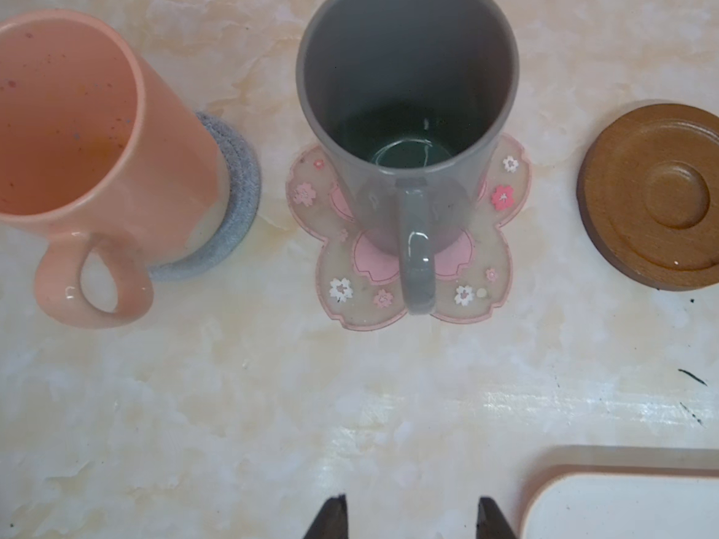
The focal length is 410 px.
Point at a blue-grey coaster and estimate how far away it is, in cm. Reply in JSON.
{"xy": [204, 259], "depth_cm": 25.1}
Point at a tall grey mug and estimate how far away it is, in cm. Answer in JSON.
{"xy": [396, 14], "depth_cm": 16.9}
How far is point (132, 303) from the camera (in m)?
0.20
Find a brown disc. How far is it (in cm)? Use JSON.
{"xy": [674, 185], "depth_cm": 25.1}
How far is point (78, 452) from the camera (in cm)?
23.8
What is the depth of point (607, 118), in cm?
26.6
